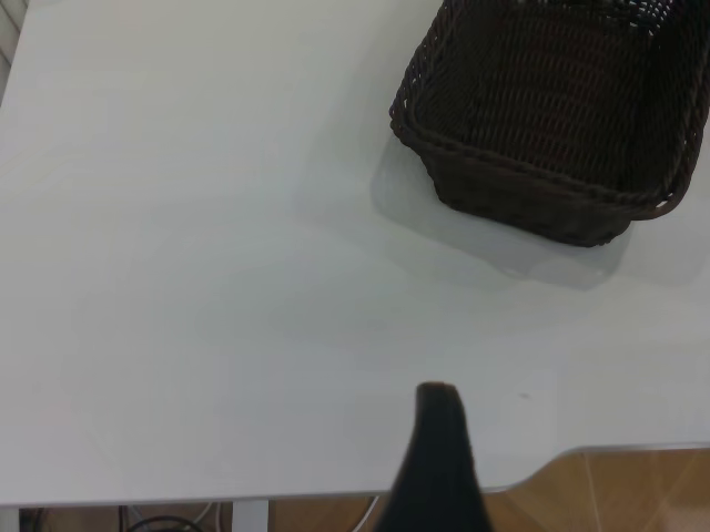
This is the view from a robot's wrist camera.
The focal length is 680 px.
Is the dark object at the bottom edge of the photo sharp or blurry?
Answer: Blurry
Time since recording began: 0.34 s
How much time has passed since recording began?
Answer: 0.34 s
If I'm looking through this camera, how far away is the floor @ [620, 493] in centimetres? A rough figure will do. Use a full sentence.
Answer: The floor @ [620, 493] has a depth from the camera of 130 cm.
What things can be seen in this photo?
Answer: A dark woven basket, a white tabletop, cables, a brown floor and a blurry dark gripper part
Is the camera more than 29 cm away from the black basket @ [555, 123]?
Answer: Yes.
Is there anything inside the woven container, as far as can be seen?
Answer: No, the part in view looks empty.
